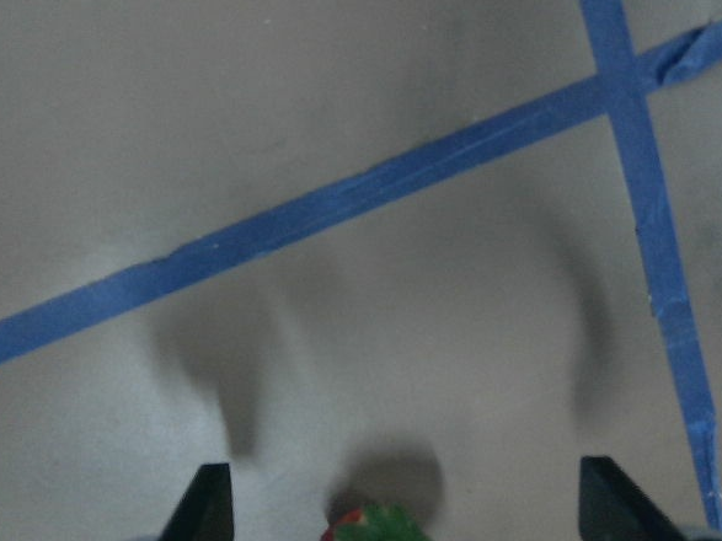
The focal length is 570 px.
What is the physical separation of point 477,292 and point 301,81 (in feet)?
0.226

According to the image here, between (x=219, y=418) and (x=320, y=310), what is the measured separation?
0.040m

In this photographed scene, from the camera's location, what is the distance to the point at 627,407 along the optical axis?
16.3 cm

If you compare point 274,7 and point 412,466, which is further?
point 412,466

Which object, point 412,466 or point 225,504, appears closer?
point 225,504

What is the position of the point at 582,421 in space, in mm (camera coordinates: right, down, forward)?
(63, 43, 163)

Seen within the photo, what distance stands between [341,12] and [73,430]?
124 millimetres

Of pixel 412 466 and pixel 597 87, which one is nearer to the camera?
pixel 597 87

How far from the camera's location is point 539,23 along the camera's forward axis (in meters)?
0.135

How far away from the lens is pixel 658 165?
14.7 cm

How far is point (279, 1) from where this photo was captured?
129 mm

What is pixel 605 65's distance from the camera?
0.139 metres

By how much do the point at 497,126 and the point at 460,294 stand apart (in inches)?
1.72

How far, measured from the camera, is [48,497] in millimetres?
151

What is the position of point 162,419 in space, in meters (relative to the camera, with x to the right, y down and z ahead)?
(-0.052, 0.039, 0.149)

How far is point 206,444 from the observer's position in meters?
0.152

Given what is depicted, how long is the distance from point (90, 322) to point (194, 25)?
76 mm

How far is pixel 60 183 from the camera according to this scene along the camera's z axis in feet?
0.436

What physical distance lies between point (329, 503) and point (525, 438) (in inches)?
2.31

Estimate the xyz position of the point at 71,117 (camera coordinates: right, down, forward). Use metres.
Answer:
(-0.066, -0.035, 0.130)

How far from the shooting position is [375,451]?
15.8cm
